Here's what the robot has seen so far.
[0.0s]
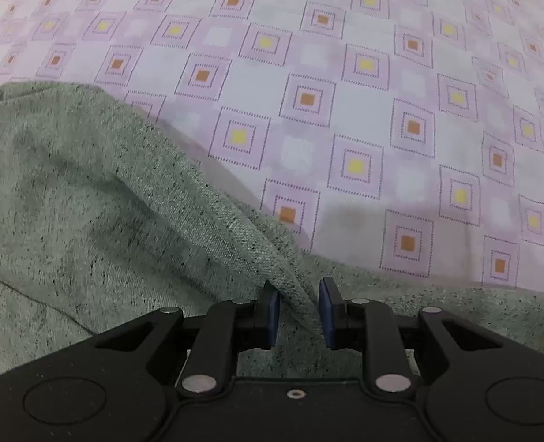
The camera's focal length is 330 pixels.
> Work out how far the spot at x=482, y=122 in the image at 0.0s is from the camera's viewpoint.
around 21.4 cm
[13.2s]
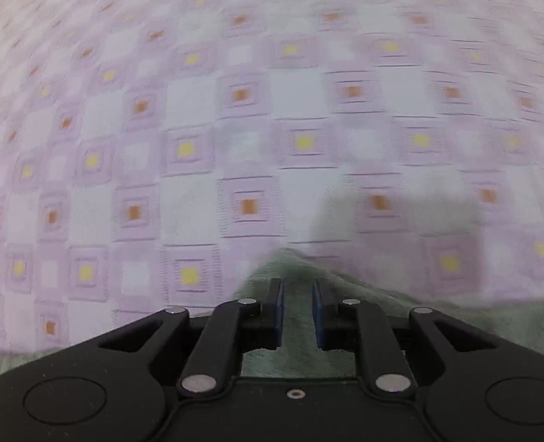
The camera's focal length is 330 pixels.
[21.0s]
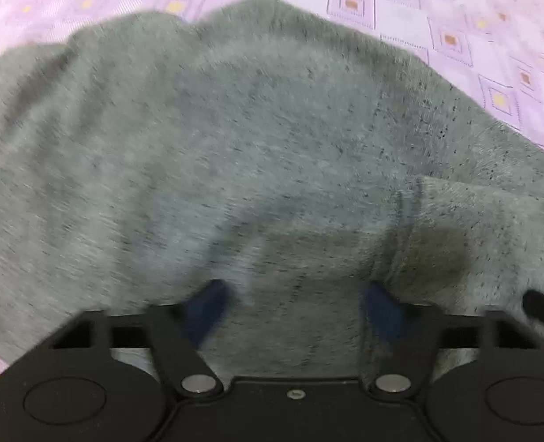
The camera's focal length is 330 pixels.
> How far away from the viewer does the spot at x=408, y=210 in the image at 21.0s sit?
around 14.9 cm
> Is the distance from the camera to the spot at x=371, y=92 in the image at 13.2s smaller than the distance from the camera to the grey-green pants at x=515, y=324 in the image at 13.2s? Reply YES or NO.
NO
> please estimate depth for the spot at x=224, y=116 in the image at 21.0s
around 15.9 cm
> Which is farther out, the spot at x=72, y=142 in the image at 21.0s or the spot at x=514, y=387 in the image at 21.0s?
the spot at x=72, y=142 in the image at 21.0s
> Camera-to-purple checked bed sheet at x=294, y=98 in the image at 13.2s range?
around 20.9 cm
